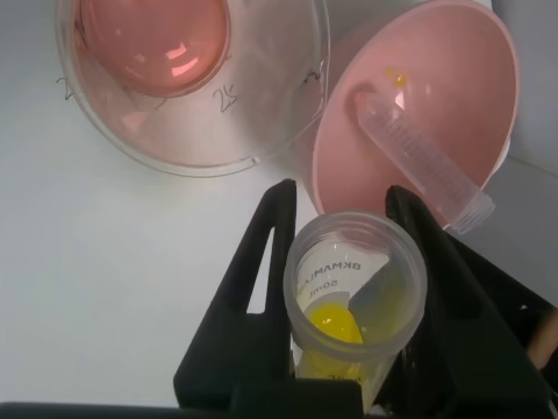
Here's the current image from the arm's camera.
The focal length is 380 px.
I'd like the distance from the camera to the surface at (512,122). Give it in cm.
23.5 cm

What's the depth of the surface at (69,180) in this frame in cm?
21.6 cm

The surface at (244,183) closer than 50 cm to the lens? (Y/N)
Y

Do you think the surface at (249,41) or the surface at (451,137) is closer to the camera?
The surface at (249,41)

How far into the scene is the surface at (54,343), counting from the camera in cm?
26.1 cm

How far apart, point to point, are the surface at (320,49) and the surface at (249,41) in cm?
4.7 cm

